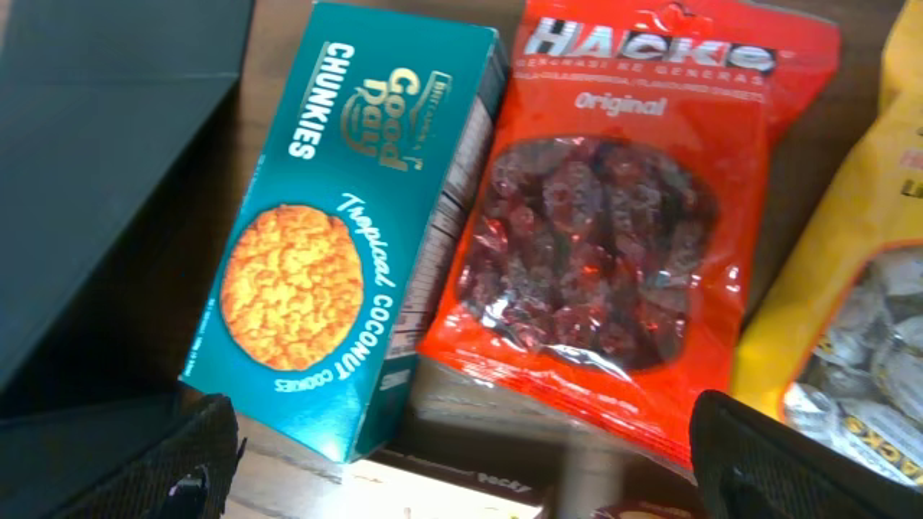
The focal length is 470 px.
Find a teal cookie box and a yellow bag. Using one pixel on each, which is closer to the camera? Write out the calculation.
Teal cookie box: at (372, 157), depth ≈ 17.0 cm
Yellow bag: at (828, 369), depth ≈ 13.6 cm
Comparison: 13.6 < 17.0
Closer to the camera: yellow bag
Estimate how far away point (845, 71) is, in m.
0.164
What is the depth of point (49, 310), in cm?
17.8
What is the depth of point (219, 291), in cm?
18.3
